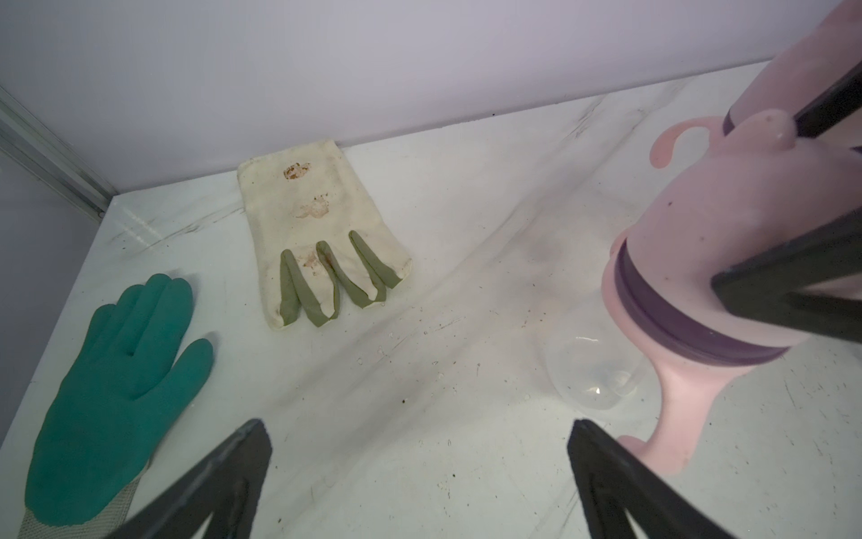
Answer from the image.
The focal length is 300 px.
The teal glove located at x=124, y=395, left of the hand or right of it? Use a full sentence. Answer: For alignment with the teal glove located at x=124, y=395, the direction of travel is left.
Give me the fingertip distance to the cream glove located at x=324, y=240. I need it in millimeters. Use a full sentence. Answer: The cream glove located at x=324, y=240 is located 260 mm from the end effector's fingertips.
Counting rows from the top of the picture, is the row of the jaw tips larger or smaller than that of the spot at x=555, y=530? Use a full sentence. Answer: The row number is smaller for the jaw tips.
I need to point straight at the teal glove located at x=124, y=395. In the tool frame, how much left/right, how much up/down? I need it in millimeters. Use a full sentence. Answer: Aligning the claw with the teal glove located at x=124, y=395 in the end effector's frame takes 238 mm left and 107 mm down.
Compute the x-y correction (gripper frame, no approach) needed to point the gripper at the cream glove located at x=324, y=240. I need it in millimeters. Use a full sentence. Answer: To center the cream glove located at x=324, y=240 on the tool axis, the gripper moves 105 mm left and 35 mm down.
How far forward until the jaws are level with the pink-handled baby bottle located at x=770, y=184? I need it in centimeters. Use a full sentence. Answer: Looking down the gripper's axis, the fingertips are behind the pink-handled baby bottle located at x=770, y=184 by 3.3 cm.
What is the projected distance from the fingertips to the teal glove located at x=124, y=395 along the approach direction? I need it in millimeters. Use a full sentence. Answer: In the gripper's forward direction, the gap from the tips to the teal glove located at x=124, y=395 measures 108 mm.
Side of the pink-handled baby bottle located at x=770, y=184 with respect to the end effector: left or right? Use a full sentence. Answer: With respect to the fingers, the pink-handled baby bottle located at x=770, y=184 is located on the right.
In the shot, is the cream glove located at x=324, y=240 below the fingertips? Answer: No.
